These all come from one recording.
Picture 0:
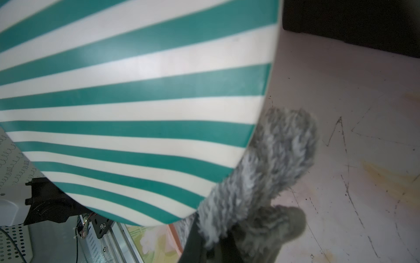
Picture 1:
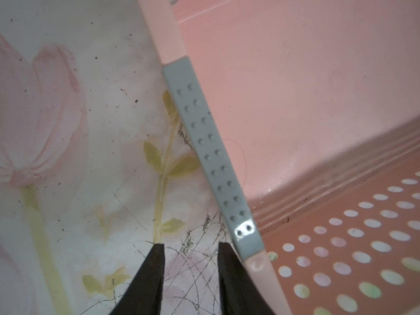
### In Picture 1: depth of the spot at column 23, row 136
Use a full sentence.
Along the camera's viewing axis, the spot at column 23, row 136 is 0.120 m out.

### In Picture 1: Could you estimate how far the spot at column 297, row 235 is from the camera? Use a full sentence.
The photo places the spot at column 297, row 235 at a depth of 0.152 m.

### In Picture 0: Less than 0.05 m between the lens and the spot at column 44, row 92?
No

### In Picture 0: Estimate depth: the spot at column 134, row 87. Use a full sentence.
The distance between the camera and the spot at column 134, row 87 comes out to 0.061 m.

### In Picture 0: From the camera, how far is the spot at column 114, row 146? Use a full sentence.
The spot at column 114, row 146 appears at a camera distance of 0.084 m.

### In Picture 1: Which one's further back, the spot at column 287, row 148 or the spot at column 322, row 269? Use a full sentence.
Of the pair the spot at column 287, row 148 and the spot at column 322, row 269, the one farther out is the spot at column 287, row 148.

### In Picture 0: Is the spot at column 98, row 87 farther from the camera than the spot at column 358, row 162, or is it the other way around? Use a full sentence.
As for the spot at column 98, row 87 and the spot at column 358, row 162, the farther away is the spot at column 358, row 162.

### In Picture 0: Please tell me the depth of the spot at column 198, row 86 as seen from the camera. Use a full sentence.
Measured from the camera, the spot at column 198, row 86 is 0.052 m away.

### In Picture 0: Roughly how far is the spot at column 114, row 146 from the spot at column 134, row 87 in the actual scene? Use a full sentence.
Taking depth into account, the spot at column 114, row 146 and the spot at column 134, row 87 are 0.042 m apart.

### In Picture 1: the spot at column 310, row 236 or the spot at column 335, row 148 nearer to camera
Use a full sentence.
Between the spot at column 310, row 236 and the spot at column 335, row 148, the one that comes first in depth is the spot at column 310, row 236.

